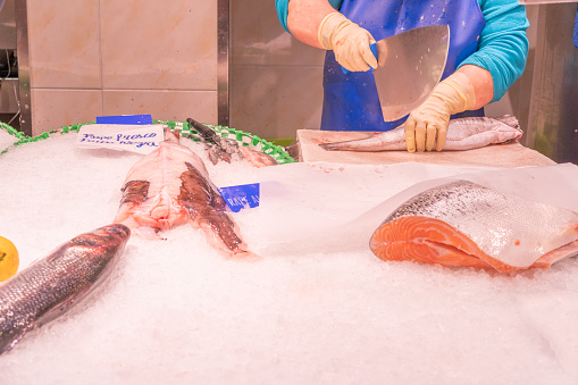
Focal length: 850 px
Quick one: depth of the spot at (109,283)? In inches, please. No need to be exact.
45 in

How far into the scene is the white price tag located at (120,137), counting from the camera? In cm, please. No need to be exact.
165 cm

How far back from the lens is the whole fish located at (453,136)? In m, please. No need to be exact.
1.82 m

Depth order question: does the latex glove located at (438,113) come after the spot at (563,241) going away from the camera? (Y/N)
Y

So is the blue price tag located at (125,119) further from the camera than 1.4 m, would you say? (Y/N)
Y

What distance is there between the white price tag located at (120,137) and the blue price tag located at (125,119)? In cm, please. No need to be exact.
13 cm

